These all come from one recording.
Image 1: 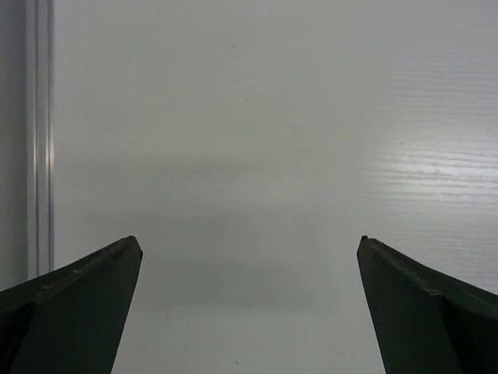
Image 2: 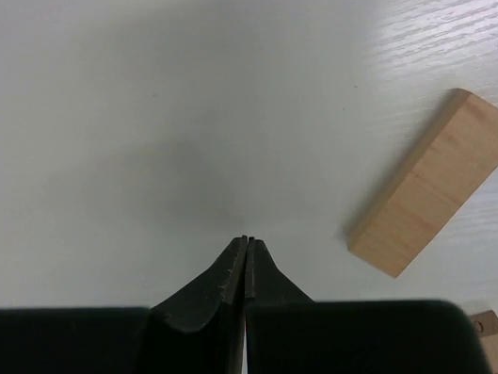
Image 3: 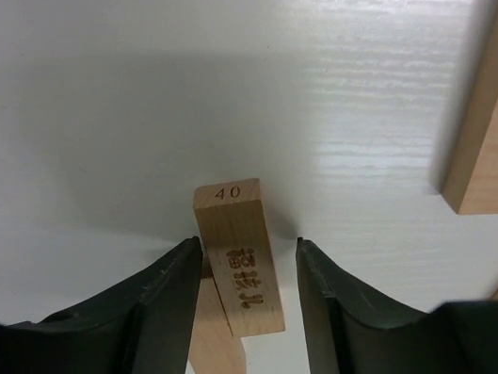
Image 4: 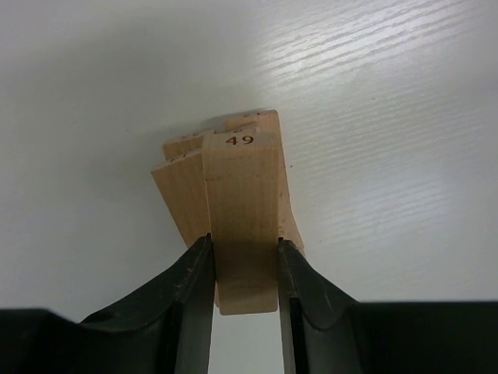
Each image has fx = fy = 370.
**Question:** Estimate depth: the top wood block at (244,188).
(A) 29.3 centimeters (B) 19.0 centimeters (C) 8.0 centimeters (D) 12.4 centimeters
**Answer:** D

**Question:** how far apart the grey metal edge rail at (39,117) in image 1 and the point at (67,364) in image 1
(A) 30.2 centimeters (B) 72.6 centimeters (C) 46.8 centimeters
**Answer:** A

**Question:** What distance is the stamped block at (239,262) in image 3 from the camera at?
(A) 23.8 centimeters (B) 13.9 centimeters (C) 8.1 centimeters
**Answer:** B

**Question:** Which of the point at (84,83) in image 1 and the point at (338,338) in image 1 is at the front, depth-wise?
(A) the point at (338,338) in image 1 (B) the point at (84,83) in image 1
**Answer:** A

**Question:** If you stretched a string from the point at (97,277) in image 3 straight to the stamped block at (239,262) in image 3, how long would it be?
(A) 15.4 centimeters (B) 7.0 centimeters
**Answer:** B

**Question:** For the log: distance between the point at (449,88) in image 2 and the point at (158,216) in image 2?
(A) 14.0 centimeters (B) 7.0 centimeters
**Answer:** A

